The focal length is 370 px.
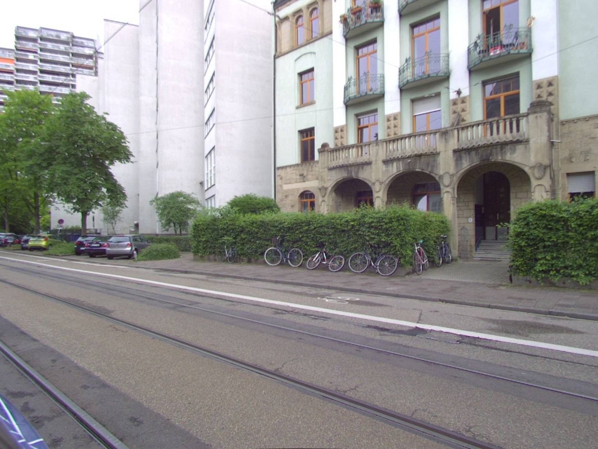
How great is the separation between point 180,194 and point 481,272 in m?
24.9

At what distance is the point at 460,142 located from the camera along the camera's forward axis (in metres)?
14.2

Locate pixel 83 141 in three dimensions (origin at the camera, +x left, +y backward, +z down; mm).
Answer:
(15533, -26921, -5823)

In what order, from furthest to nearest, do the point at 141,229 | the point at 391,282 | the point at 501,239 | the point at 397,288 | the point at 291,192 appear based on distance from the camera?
the point at 141,229 → the point at 291,192 → the point at 501,239 → the point at 391,282 → the point at 397,288

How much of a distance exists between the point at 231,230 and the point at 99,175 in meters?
19.0

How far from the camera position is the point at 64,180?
88.0 feet

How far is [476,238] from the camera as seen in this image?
609 inches

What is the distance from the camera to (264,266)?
14.9 m

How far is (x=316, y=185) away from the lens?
845 inches

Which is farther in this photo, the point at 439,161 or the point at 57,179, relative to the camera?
the point at 57,179

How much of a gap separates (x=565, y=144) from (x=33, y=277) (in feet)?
64.7

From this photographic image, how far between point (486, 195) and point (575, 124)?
4191 millimetres

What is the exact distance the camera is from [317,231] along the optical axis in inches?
540

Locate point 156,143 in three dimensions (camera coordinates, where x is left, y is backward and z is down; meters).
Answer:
(14.64, -38.45, -8.07)

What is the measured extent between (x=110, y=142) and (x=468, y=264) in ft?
99.0

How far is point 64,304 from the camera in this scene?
7900 millimetres

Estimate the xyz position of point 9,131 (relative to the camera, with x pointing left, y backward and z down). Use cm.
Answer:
(2764, -3572, -863)

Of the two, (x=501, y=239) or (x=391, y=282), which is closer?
(x=391, y=282)

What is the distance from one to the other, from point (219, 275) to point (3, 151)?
3566 centimetres

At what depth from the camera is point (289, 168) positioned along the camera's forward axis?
22.9m

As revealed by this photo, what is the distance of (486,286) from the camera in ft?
30.9

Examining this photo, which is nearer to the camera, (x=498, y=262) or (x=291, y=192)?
(x=498, y=262)

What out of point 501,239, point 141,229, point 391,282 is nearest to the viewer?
point 391,282
